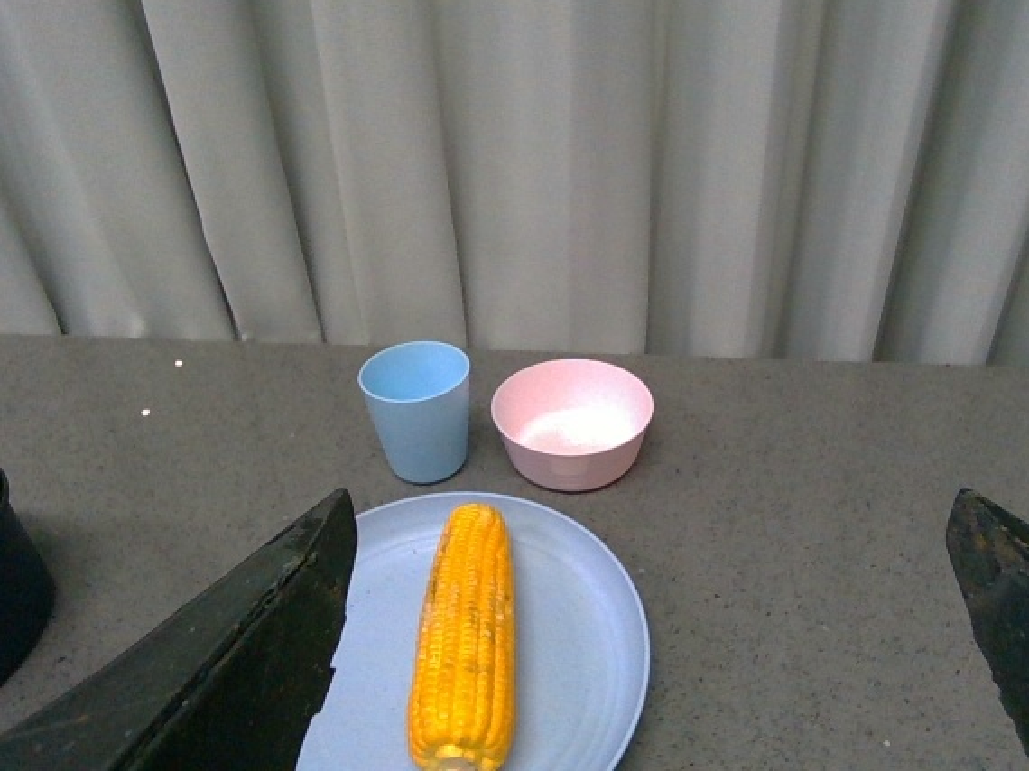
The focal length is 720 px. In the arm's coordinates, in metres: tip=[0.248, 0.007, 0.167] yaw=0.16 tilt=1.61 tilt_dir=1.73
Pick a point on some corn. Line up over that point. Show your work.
Corn: at (466, 625)
Going straight down, the gripper lands: below the image
Error right in the image ~ -0.071 m
Error up in the image ~ 0.176 m
Image right, in the arm's axes = (cos(yaw), sin(yaw)) = (cos(0.16), sin(0.16)) = (0.987, 0.159)
Image up, in the arm's axes = (-sin(yaw), cos(yaw)) = (-0.159, 0.987)
Move = error right * image right + error up * image up = -0.071 * (0.987, 0.159) + 0.176 * (-0.159, 0.987) = (-0.098, 0.162) m
Target = tip + move = (0.248, 0.007) + (-0.098, 0.162) = (0.150, 0.169) m
Length of the move = sqrt((-0.098)**2 + 0.162**2) = 0.189 m
Lined up to begin with (within 0.02 m)? 0.189 >= 0.02, so no
